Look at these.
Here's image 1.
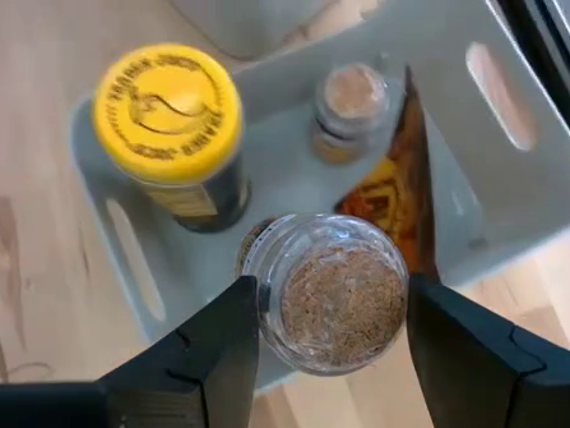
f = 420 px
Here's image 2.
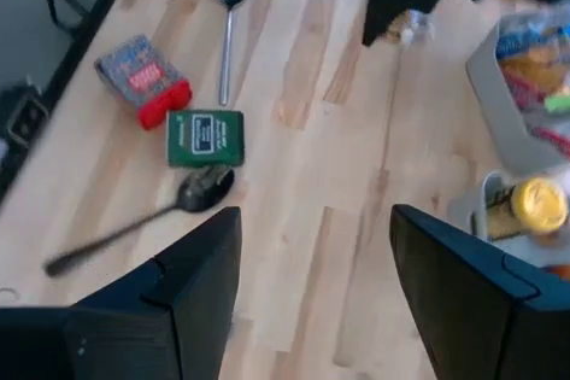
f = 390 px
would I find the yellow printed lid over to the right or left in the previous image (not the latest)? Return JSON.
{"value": "left"}
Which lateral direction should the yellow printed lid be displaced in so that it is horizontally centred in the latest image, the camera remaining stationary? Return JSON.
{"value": "left"}
